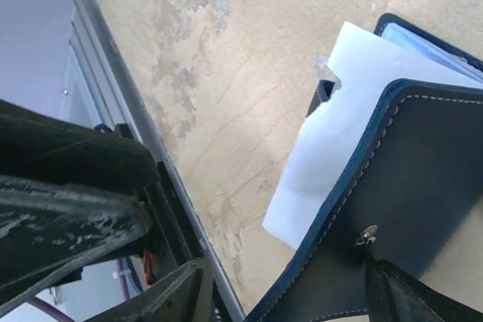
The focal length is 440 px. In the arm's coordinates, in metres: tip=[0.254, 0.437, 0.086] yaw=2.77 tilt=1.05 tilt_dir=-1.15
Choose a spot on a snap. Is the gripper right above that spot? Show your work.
Snap: at (367, 236)
Where the gripper would land: (419, 239)
Offset right in the picture ≈ 0.027 m, after correcting for the viewing angle (in raw pixels, the point is left of the landing spot)
Offset up in the picture ≈ 0.016 m
Picture right, in the arm's axes = (cos(yaw), sin(yaw)) = (cos(2.77), sin(2.77)) = (-0.932, 0.363)
Picture up, in the arm's axes = (-sin(yaw), cos(yaw)) = (-0.363, -0.932)
Move = offset right × picture right + offset up × picture up = 0.027 × (-0.932, 0.363) + 0.016 × (-0.363, -0.932) = (-0.031, -0.005) m
Target = tip + move = (0.254, 0.437) + (-0.031, -0.005) = (0.223, 0.432) m
Distance to move = √((-0.031)² + (-0.005)²) = 0.031 m
Lined up (within 0.02 m)? 0.031 ≥ 0.02, so no
